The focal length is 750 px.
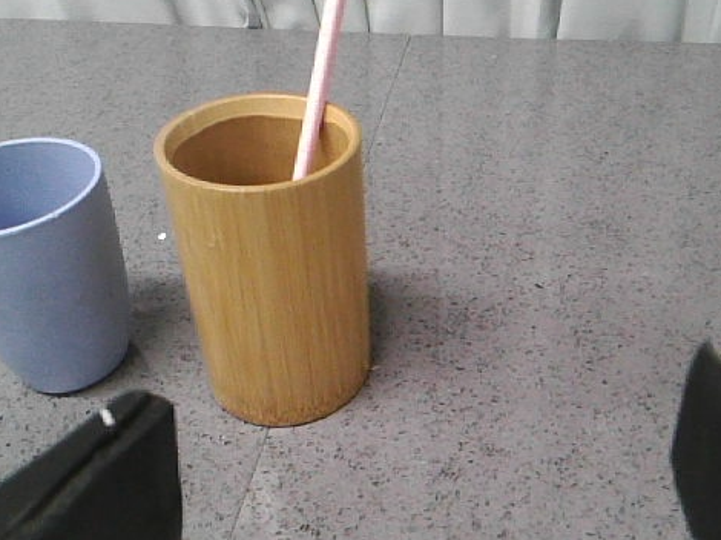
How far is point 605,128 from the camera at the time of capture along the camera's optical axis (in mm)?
558

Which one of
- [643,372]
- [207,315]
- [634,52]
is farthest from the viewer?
[634,52]

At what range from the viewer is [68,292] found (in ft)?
1.108

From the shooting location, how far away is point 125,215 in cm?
50.0

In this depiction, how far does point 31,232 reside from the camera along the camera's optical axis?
0.311m

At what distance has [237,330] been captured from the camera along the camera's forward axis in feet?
1.053

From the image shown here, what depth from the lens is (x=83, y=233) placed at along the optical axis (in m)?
0.331

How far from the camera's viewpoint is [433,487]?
326mm

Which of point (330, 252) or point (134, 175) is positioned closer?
point (330, 252)

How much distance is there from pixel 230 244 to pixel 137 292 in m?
0.170

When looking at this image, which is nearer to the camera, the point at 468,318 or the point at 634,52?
the point at 468,318

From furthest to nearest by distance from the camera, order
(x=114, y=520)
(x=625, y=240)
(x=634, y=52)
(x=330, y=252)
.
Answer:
(x=634, y=52) → (x=625, y=240) → (x=330, y=252) → (x=114, y=520)

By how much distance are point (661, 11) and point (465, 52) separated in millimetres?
182

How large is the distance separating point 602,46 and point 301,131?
1.453 ft

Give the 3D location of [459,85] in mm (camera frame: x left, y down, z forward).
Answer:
(-83, -156, 627)

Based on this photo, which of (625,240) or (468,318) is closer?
(468,318)

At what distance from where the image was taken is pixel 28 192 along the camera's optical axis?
371mm

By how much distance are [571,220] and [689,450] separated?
1.234 feet

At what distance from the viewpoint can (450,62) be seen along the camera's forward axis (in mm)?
664

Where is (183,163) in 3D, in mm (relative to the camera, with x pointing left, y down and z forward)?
(74, -45, 318)

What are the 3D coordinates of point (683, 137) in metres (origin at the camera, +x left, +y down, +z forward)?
(-0.238, -0.098, 0.542)

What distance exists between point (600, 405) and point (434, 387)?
7.8 cm
